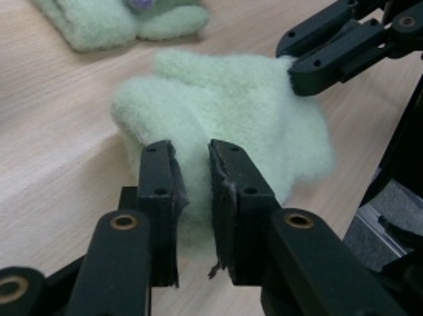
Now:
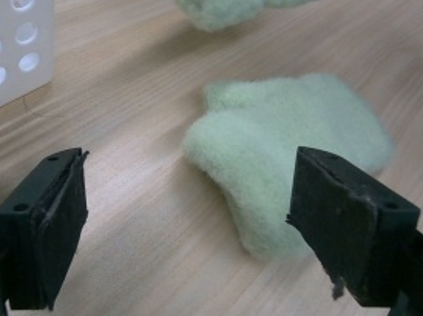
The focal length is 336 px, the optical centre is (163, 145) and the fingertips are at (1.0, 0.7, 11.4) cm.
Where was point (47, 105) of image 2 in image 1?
out of view
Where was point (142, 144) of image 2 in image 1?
[44, 137]
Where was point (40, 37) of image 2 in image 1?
out of view
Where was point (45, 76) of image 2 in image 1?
out of view
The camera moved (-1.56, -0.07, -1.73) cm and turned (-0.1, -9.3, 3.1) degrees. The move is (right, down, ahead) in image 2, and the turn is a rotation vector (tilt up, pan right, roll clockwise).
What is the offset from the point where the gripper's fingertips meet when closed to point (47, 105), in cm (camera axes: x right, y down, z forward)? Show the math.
Same point in image 1: out of view, so can't triangulate
Depth ≈ 15.5 cm
Right of the camera = (x - centre x) × depth / focal length = (47 - 163) × 15.5 / 336 = -5.4 cm
Down from the camera = (y - centre y) × depth / focal length = (105 - 145) × 15.5 / 336 = -1.8 cm
From the fingertips = (right, down, depth) - fingertips = (-5.4, -1.8, 15.5) - (1.0, 0.7, 11.4) = (-6.4, -2.5, 4.1) cm
If I closed now, would that point be between the fingertips? no
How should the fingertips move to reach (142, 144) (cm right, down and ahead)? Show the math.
Same point in image 1: (44, 137)
Lens distortion: small
Without the rotation = (44, 137) rotated by (0.1, 9.3, -3.1) degrees = (102, 142)
Parallax in x = 102 - 142 = -40 px
Pixels from centre = 102 - 163 = -61 px
Depth = (focal length × move right - pixels from centre × move ahead) / parallax = (336 × (-1.56) - (-61) × (-1.73)) / (-40) = (-524.16 - 105.53) / (-40) = -629.69 / (-40) = 15.7 cm
Right of the camera = (x - centre x) × depth / focal length = (142 - 163) × 15.7 / 336 = -1.0 cm
Down from the camera = (y - centre y) × depth / focal length = (144 - 145) × 15.7 / 336 = 0.0 cm
From the fingertips = (right, down, depth) - fingertips = (-1.0, 0.0, 15.7) - (1.0, 0.7, 11.4) = (-2.0, -0.7, 4.3) cm
If I closed now, would that point be between the fingertips? no
